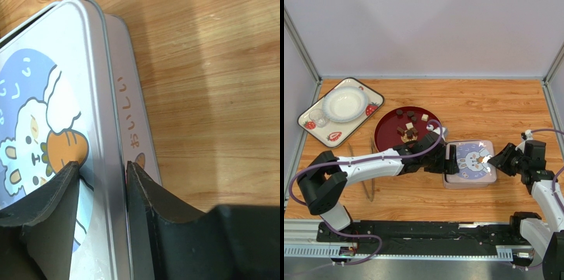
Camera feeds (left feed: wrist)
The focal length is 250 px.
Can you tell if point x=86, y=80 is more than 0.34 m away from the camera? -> nope
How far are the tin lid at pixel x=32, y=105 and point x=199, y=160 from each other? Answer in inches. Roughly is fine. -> 5 in
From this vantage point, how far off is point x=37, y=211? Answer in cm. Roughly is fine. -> 7 cm
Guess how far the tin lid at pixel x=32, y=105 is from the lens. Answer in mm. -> 175 mm
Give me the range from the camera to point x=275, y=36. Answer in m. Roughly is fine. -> 0.15 m
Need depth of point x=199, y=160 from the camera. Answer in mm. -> 190 mm
